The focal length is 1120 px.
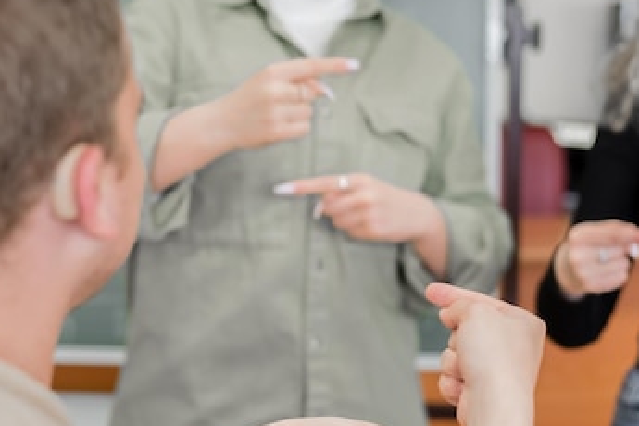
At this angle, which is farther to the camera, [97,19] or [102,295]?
[102,295]

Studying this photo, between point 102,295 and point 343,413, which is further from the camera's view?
point 102,295

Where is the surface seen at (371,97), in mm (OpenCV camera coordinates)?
(67, -149, 1435)

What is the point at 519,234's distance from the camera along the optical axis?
207 centimetres

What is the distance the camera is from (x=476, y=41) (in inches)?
75.8

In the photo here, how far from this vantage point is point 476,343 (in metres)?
0.68

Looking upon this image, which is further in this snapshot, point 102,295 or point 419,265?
point 102,295

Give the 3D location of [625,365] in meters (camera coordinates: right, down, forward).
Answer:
(0.60, 0.30, 2.17)

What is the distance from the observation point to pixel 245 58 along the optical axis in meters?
1.42

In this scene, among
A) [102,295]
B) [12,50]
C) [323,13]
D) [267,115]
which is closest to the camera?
[12,50]

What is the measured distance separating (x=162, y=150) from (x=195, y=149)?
4 cm

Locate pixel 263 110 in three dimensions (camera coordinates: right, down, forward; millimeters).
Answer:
(-61, -113, 1231)

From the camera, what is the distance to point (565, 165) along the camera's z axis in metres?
2.23

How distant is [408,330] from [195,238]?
31cm

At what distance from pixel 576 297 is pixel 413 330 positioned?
0.73 feet

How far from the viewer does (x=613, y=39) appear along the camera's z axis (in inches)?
89.6

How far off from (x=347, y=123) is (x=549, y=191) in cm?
92

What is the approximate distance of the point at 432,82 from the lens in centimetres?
150

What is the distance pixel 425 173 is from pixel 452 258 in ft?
0.44

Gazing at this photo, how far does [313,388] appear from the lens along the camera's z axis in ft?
4.59

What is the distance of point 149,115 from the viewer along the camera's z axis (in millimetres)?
1311

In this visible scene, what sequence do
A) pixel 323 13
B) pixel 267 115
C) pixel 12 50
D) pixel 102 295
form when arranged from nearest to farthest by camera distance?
pixel 12 50 < pixel 267 115 < pixel 323 13 < pixel 102 295

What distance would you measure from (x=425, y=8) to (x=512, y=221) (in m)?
0.40
